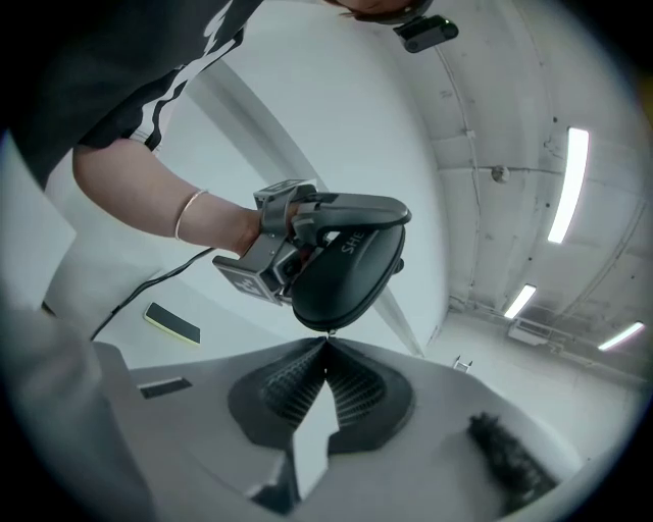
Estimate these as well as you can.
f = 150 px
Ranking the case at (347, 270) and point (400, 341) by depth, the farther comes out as point (400, 341).
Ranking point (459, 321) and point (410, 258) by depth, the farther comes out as point (459, 321).
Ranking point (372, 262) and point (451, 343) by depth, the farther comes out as point (451, 343).
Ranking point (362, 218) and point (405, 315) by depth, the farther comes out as point (405, 315).
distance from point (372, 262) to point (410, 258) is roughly 1.37 m
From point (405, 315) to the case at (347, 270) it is 1.73 m.
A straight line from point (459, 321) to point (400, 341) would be 2.83 m long.
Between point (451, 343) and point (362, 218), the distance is 4.99 m.
